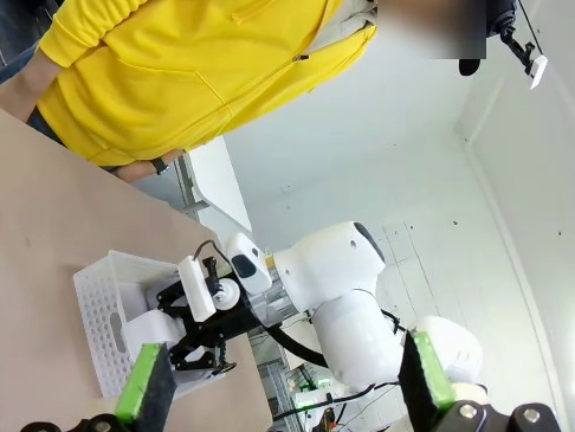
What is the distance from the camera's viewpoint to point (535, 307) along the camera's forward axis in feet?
8.335

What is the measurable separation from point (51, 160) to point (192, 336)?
33.8cm

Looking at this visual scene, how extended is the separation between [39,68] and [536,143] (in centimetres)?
262.7

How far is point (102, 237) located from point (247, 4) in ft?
1.443

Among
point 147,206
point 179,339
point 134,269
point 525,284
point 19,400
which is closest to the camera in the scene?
point 19,400

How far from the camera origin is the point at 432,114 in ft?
9.898

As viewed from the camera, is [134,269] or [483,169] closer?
[134,269]

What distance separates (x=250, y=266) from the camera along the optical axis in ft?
1.731

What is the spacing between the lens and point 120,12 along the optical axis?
572 millimetres

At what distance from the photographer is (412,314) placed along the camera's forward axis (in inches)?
106.10

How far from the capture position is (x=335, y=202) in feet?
10.186

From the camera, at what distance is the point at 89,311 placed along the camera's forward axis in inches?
20.51

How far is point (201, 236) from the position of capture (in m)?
1.133

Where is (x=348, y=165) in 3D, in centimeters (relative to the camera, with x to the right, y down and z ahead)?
(46.8, -38.8, 324.8)

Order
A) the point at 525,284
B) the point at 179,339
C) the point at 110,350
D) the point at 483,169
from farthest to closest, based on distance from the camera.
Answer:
1. the point at 483,169
2. the point at 525,284
3. the point at 179,339
4. the point at 110,350

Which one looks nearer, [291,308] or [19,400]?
[19,400]

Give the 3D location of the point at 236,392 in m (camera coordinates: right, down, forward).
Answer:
(-0.117, 0.416, 0.949)

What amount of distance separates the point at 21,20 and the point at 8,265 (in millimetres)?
2101

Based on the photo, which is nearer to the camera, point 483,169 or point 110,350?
point 110,350

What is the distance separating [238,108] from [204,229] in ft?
1.614

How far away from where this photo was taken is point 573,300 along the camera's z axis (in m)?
2.217

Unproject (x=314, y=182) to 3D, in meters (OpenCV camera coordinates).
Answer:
(0.204, -0.251, 3.248)

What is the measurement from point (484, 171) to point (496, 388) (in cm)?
156.9
